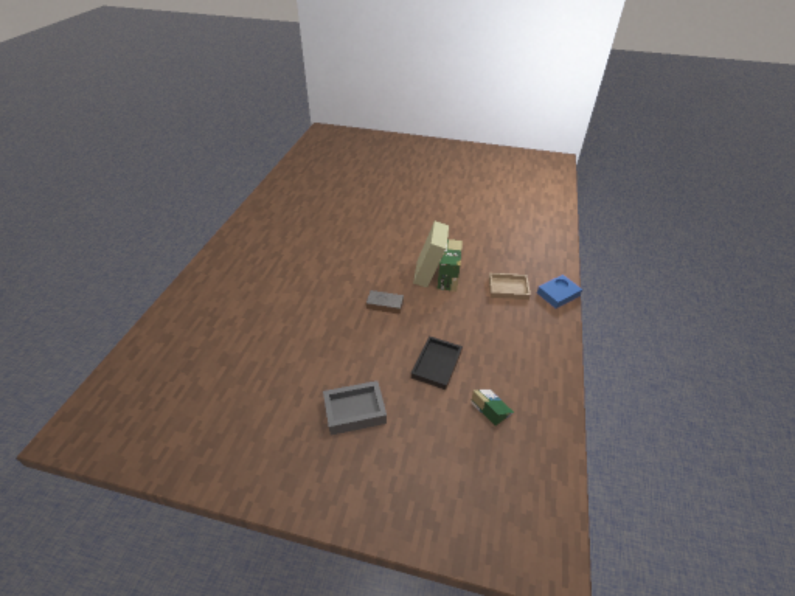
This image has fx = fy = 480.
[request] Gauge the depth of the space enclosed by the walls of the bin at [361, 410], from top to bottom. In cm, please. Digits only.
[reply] 1.7
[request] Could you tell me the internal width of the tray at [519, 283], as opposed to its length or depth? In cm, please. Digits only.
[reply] 5.5
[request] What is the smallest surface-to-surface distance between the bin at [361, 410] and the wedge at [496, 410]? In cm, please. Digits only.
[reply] 14.7
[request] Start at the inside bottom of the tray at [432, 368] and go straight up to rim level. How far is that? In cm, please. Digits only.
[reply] 1.0
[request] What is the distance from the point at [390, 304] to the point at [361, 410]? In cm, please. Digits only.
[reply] 24.3
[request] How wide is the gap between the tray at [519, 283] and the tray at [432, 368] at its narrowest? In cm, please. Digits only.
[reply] 16.3
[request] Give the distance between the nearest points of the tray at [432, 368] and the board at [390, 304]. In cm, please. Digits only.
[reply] 8.8
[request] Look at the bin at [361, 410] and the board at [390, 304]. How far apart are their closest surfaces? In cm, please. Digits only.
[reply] 18.6
